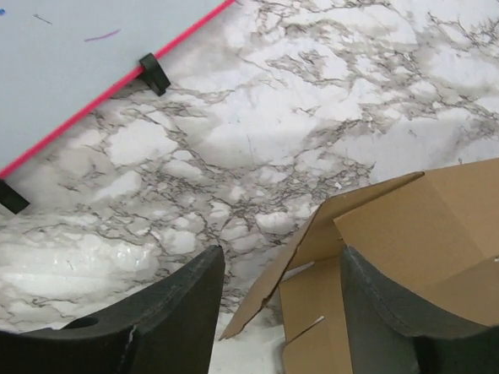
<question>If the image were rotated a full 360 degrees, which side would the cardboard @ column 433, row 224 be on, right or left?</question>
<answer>right</answer>
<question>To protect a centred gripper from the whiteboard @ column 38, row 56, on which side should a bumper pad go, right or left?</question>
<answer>left</answer>
